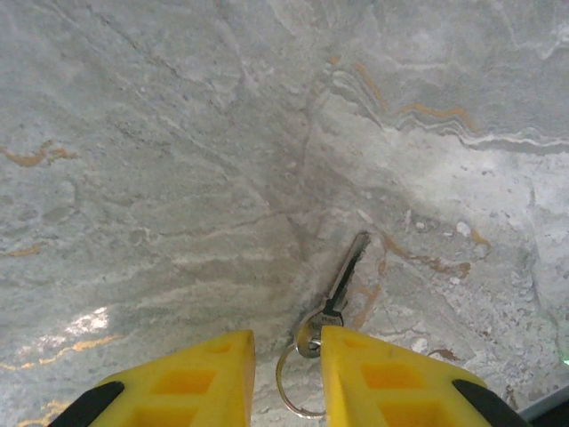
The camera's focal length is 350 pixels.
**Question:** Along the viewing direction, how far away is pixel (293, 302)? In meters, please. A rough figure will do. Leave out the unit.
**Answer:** 0.10

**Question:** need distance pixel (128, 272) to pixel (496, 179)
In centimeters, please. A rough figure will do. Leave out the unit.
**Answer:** 11

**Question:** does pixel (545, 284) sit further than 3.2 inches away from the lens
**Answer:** Yes.

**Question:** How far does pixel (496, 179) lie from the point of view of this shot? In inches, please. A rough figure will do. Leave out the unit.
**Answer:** 4

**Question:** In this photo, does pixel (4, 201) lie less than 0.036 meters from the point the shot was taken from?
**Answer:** No.

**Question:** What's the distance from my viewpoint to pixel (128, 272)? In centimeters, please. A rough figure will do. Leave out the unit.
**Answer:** 8

